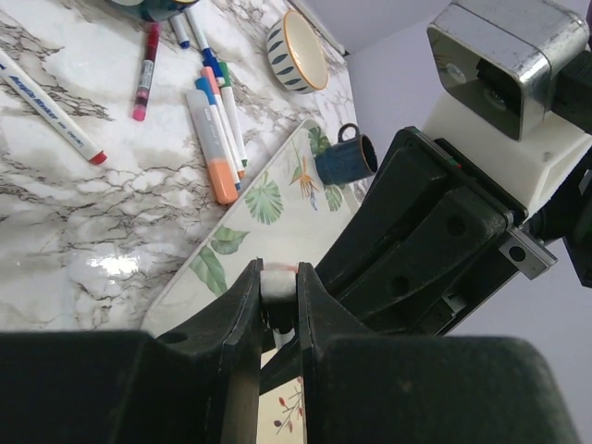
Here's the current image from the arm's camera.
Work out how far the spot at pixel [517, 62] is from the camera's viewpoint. Roughly 101 mm
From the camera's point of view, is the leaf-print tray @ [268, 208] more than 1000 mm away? No
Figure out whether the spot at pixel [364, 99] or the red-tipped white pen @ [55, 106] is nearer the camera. The red-tipped white pen @ [55, 106]
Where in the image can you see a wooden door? I don't see any wooden door in this image.
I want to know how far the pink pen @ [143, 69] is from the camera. Roughly 319 mm
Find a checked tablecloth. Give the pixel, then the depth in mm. This photo doesn't show any checked tablecloth.
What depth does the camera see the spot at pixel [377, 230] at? Roughly 153 mm
